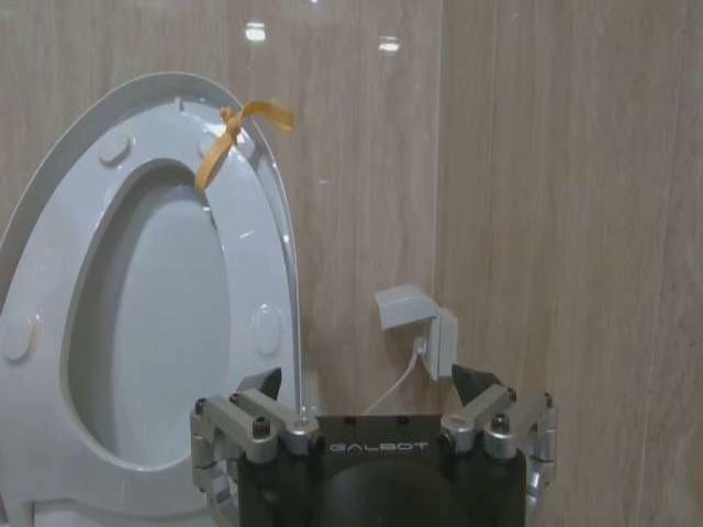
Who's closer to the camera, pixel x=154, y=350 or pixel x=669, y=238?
pixel x=669, y=238
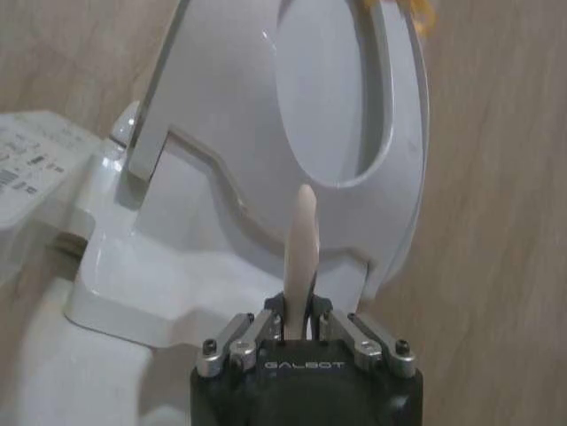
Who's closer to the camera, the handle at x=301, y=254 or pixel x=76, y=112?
the handle at x=301, y=254
